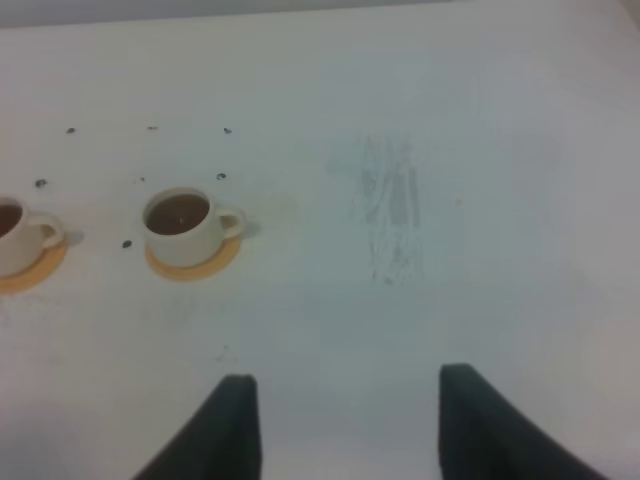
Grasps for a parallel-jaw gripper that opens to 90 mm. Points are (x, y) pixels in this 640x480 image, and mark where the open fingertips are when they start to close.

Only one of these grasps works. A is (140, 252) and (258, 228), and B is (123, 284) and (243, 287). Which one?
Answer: A

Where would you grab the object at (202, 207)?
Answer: [[138, 241], [252, 241]]

